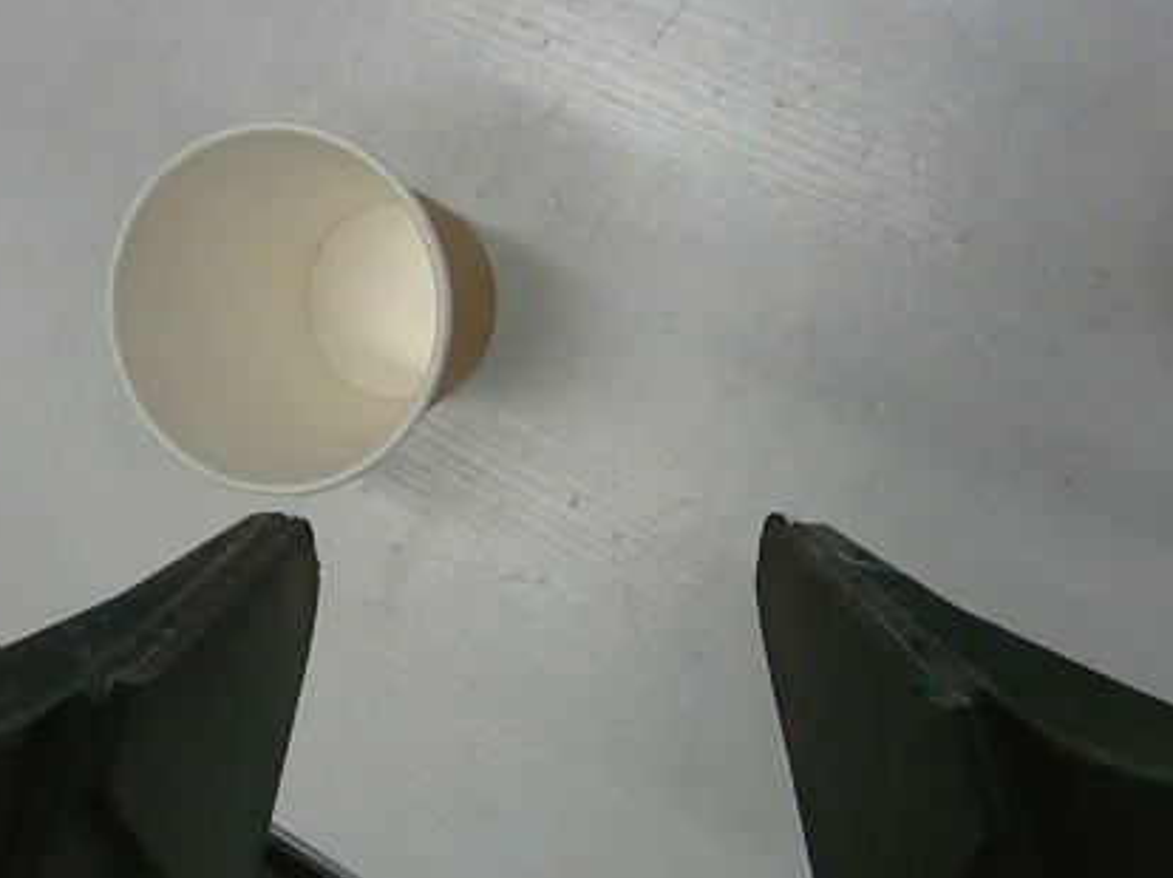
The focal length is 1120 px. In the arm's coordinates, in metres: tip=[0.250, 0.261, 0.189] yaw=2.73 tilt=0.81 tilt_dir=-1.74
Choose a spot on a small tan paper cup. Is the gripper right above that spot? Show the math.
Small tan paper cup: at (301, 301)
Spot straight below the gripper: (673, 363)
Error right in the image ≈ -0.118 m
Error up in the image ≈ 0.015 m
Image right, in the arm's axes = (cos(yaw), sin(yaw)) = (cos(2.73), sin(2.73)) = (-0.916, 0.400)
Image up, in the arm's axes = (-sin(yaw), cos(yaw)) = (-0.400, -0.916)
Move = error right × image right + error up × image up = -0.118 × (-0.916, 0.400) + 0.015 × (-0.400, -0.916) = (0.102, -0.061) m
Goal = tip + move = (0.250, 0.261) + (0.102, -0.061) = (0.352, 0.200) m
Length of the move = √(0.102² + (-0.061)²) = 0.119 m
Lined up (within 0.02 m)? 0.119 ≥ 0.02, so no
